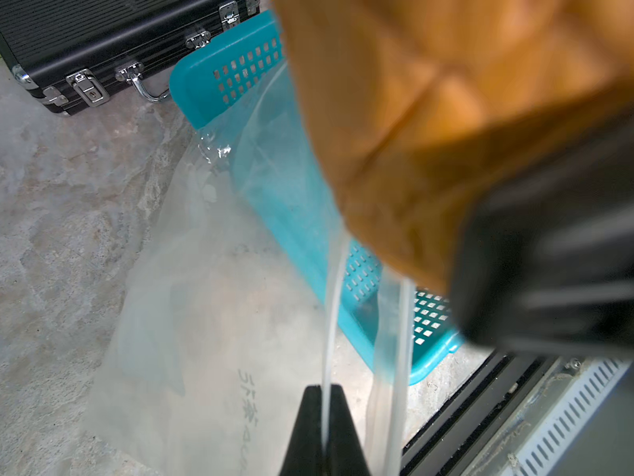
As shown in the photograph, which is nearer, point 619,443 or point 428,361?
point 428,361

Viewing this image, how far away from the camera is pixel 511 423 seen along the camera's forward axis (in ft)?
1.044

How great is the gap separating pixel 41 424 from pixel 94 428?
5.1 centimetres

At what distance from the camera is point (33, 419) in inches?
10.60

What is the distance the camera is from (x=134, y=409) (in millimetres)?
281

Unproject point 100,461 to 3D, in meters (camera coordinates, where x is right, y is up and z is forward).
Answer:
(-0.219, -0.213, 0.268)

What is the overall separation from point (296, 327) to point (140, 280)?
0.190 meters

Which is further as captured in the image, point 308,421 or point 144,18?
point 144,18

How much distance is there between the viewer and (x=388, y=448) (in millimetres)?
106

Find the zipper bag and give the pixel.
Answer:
(199,288)

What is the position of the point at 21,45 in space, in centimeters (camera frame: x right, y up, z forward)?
(-31.3, 19.1, 29.0)

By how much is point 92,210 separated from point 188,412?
0.809 feet

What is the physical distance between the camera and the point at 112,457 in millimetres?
270

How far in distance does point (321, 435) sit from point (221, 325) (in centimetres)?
27.1

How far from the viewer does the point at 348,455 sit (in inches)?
2.48

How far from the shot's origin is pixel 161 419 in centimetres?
28.2

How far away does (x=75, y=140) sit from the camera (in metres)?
0.339

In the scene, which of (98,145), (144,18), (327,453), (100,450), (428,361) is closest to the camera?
(327,453)
